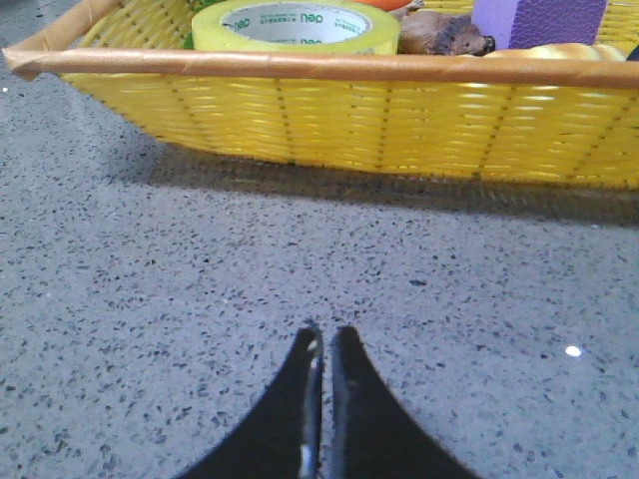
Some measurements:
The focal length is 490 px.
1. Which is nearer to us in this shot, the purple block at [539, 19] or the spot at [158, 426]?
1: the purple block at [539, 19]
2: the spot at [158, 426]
2: the spot at [158, 426]
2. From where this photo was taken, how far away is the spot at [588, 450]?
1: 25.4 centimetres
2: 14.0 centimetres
2: 14.0 centimetres
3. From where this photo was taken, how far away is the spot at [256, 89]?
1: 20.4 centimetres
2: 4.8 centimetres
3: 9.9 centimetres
1: 20.4 centimetres
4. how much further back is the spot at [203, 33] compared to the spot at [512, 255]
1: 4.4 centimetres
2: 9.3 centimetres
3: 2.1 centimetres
1: 4.4 centimetres
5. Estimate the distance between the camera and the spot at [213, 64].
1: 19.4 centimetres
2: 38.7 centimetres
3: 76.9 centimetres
1: 19.4 centimetres
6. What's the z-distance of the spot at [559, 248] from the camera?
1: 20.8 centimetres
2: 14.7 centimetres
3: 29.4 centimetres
1: 20.8 centimetres
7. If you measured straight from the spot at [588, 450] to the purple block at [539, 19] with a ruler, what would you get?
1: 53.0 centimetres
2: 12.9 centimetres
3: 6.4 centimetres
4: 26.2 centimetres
4: 26.2 centimetres
